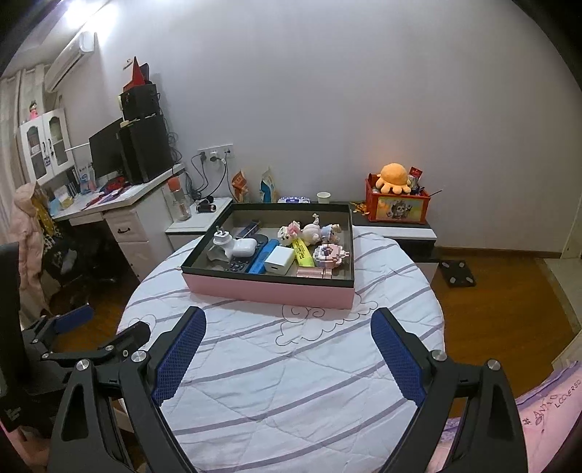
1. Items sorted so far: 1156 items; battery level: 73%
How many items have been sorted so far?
1156 items
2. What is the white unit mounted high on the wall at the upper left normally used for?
Cooling
3. For this image, is the camera closer to the spot at (243, 247) or not, when compared with the orange plush at (395, 177)? (Y/N)
Y
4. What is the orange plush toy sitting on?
A small red box
5. Which object has the greater depth, the spot at (405, 344) or the spot at (279, 258)?
The spot at (279, 258).
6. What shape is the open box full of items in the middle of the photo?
The open box is rectangular.
7. Determine the distance from the spot at (279, 258) to the spot at (243, 247). [meters]
About 0.071 m.
